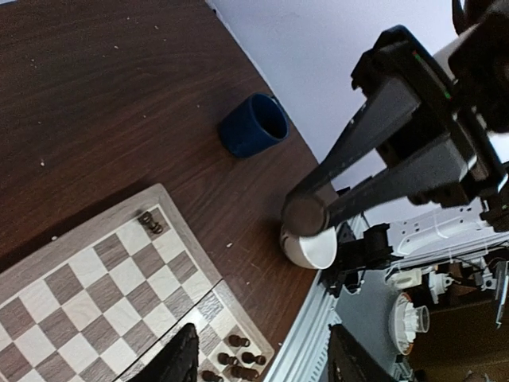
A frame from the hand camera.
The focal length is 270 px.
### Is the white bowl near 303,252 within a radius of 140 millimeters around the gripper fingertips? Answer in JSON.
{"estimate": false}

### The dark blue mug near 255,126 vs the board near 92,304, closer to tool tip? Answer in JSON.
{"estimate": "board"}

